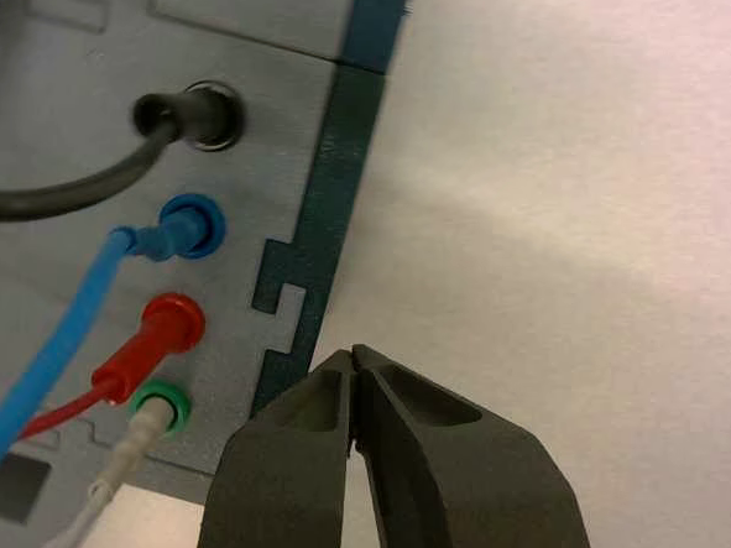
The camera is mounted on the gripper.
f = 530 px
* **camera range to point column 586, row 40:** 177 millimetres
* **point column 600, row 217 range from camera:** 194 millimetres
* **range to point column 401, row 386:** 109 millimetres
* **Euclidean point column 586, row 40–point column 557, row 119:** 25 millimetres
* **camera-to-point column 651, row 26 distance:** 175 millimetres
